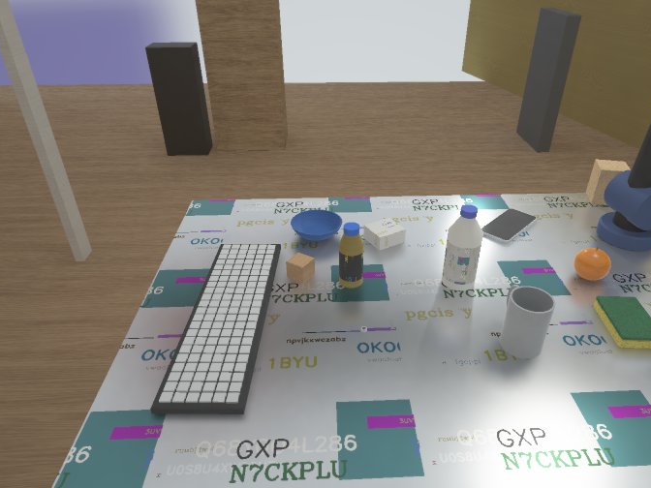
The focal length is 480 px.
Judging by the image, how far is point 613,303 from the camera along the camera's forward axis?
0.830 m

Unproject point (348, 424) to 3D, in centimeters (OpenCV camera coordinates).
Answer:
(3.2, 25.1, 66.4)

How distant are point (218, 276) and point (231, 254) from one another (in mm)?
81

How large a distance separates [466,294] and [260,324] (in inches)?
15.32

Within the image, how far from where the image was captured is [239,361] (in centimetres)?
74.8

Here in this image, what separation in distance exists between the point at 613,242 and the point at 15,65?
2.113 meters

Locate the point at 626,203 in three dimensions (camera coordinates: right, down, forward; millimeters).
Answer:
(638, -85, 988)

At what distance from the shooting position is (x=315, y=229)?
110.9 cm

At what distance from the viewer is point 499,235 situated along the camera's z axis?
3.487 feet

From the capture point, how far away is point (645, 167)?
0.951 meters

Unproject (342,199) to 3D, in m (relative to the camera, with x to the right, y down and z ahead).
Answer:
(0.044, -0.114, 1.245)

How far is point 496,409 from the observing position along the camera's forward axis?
677 mm

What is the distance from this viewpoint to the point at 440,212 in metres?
1.177

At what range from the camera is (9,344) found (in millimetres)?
1889

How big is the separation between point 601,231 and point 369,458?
0.774m

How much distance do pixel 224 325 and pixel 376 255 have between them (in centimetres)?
36.4

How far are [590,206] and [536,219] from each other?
184 millimetres

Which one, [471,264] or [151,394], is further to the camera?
[471,264]

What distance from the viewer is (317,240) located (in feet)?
3.480
